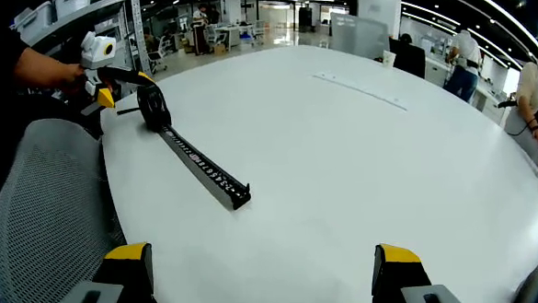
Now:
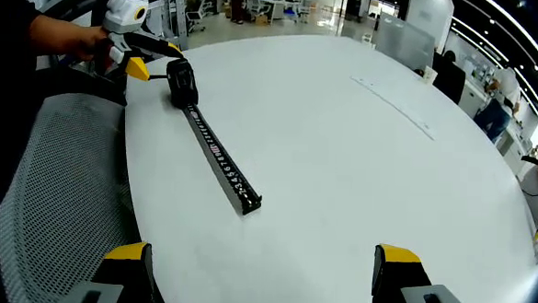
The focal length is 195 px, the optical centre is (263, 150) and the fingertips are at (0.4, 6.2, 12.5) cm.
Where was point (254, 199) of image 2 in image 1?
[242, 191]
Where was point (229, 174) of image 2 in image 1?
[212, 175]
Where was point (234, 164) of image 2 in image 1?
[216, 165]
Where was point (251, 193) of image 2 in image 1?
[238, 186]
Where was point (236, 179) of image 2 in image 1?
[220, 177]
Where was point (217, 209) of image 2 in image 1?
[206, 209]
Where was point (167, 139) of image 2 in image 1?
[147, 160]
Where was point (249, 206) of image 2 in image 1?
[239, 199]
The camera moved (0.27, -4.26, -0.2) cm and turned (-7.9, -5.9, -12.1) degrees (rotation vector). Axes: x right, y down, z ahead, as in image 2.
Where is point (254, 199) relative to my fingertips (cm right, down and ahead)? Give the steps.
Same point in image 1: (242, 191)
Lens distortion: small
Corrected for the turn = (242, 191) rotated by (7.9, 5.9, 12.1) degrees = (257, 160)
Shift in y = 160 - 199 = -39 px
Pixels from centre = 160 - 150 = 10 px
Depth = (focal length * move down - pixels from centre * move ahead) / shift = (195 * (-4.26) - 10 * (-0.2)) / (-39) = (-830.7 - (-2)) / (-39) = -828.7 / (-39) = 21.2 cm
Right of the camera ≈ -1.0 cm
Down from the camera ≈ 5.6 cm
Offset = (right, down, depth) - fingertips = (-1.0, 5.6, 21.2) - (0.4, 6.2, 12.5) = (-1.4, -0.6, 8.7) cm
Between the fingers? no
